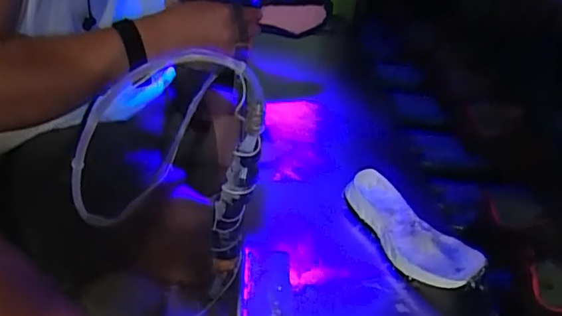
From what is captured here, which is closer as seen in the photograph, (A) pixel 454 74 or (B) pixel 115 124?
(B) pixel 115 124

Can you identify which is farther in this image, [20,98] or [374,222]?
[374,222]

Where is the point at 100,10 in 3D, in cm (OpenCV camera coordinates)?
(-21.5, -17.5, 60.7)

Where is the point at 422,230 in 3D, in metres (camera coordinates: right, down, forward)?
(0.150, 0.076, 0.539)

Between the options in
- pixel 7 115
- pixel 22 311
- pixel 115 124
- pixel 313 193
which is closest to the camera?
pixel 22 311

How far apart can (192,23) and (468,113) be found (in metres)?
0.461

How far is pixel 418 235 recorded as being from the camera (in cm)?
53.1

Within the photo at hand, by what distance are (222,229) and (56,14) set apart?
30.0 centimetres

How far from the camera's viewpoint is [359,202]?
0.558m

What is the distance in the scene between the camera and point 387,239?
0.528m

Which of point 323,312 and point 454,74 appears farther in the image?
point 454,74

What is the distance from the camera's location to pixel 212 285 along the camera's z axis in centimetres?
52.2

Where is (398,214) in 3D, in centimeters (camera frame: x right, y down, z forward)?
(12.9, 6.2, 56.0)

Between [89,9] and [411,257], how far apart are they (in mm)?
457

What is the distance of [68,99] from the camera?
49.5 centimetres

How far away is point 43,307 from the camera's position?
0.273m

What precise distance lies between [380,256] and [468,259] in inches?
3.36

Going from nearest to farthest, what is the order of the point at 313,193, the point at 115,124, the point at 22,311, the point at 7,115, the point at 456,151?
the point at 22,311 → the point at 7,115 → the point at 313,193 → the point at 115,124 → the point at 456,151

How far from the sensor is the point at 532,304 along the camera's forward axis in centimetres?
50.3

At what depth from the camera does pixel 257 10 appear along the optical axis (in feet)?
1.967

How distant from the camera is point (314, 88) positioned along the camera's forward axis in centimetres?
80.3

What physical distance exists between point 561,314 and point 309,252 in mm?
241

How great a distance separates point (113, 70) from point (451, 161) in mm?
520
